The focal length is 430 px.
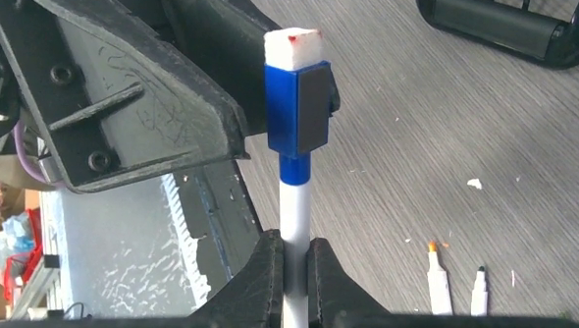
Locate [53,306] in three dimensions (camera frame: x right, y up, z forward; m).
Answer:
(-0.445, -0.270, 0.797)

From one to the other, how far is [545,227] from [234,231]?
11.79 inches

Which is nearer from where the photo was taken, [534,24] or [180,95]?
[180,95]

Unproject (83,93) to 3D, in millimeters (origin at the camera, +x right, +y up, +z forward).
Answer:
(-69, 23, 147)

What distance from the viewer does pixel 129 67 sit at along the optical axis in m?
0.119

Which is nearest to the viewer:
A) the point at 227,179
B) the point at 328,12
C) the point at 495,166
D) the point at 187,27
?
the point at 187,27

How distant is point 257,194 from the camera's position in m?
0.437

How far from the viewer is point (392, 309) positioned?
30.2 cm

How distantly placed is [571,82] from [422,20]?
0.124 meters

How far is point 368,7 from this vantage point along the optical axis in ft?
1.239

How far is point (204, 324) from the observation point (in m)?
0.034

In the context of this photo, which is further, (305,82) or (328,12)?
(328,12)

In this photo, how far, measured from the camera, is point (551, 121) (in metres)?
0.252

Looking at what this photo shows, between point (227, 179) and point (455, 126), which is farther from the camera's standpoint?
point (227, 179)

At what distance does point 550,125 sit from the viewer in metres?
0.252

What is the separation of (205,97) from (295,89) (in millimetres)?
21

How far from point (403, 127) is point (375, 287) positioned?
125mm

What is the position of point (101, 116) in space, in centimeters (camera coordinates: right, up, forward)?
(-6.1, 1.5, 14.2)

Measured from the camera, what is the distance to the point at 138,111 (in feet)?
0.405

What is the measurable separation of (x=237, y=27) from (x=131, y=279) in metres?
0.546

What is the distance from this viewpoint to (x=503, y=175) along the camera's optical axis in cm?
26.5

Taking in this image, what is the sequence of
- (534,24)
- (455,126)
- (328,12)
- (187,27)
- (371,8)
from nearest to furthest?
(187,27)
(534,24)
(455,126)
(371,8)
(328,12)

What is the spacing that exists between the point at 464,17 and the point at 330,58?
0.139 metres
